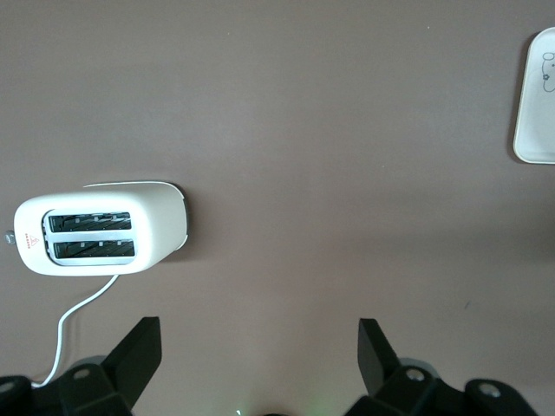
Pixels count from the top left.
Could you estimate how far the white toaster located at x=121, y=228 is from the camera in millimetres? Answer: 529 mm
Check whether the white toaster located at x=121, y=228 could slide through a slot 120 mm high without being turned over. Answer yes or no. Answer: no
